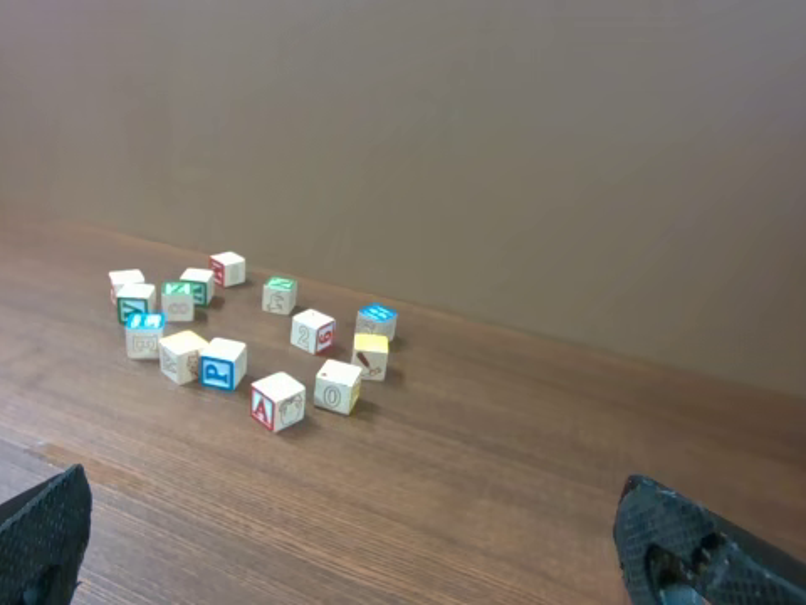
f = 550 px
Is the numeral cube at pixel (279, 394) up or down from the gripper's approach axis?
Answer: Down
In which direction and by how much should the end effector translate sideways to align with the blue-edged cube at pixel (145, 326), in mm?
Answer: Left by 181 mm
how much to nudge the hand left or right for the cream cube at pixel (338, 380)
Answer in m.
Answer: Left by 0.014 m
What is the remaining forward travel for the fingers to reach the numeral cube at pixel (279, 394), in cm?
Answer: 26.2 cm
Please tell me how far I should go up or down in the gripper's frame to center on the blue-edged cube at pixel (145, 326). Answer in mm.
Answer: Down by 142 mm
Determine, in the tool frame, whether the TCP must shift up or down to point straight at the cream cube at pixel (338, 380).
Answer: Down
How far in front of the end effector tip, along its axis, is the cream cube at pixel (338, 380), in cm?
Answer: 28.7 cm
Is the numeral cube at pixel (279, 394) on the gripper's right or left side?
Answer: Left
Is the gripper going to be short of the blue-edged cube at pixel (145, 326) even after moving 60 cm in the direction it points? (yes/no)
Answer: No
